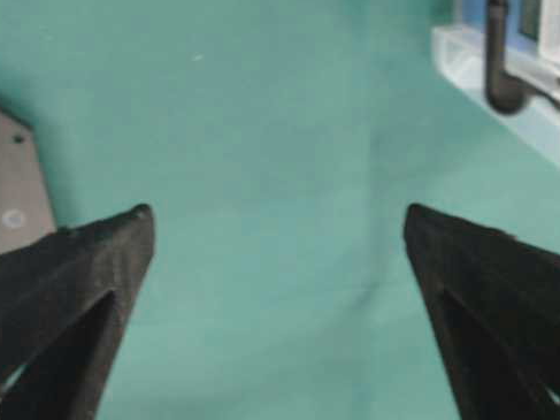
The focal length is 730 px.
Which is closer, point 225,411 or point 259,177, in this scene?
point 259,177

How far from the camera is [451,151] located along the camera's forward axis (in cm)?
44.1

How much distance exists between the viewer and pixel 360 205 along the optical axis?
44.5 cm

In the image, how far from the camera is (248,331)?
1.544 ft

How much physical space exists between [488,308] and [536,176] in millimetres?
368

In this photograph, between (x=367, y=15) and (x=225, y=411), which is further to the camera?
(x=225, y=411)

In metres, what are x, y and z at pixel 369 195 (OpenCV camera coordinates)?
(0.054, -0.009, 0.443)

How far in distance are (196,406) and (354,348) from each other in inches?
4.44

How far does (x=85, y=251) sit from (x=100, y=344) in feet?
0.069

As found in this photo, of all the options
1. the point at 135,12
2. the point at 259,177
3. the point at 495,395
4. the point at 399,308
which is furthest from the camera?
the point at 399,308

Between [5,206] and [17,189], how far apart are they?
0.015 m

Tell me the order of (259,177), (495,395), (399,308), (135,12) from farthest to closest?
1. (399,308)
2. (259,177)
3. (135,12)
4. (495,395)

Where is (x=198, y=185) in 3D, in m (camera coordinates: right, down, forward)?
(-0.047, -0.014, 0.419)

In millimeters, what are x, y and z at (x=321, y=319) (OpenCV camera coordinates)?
(27, 71, 477)

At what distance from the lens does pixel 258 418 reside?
503 millimetres

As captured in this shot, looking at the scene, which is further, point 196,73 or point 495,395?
point 196,73

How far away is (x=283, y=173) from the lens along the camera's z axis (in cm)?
42.6

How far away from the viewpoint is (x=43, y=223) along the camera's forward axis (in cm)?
39.6

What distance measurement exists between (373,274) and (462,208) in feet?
0.228

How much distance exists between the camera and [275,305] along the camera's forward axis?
0.465 m

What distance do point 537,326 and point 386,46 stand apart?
1.062 feet

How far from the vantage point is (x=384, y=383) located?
0.512 m

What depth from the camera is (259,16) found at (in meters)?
0.383
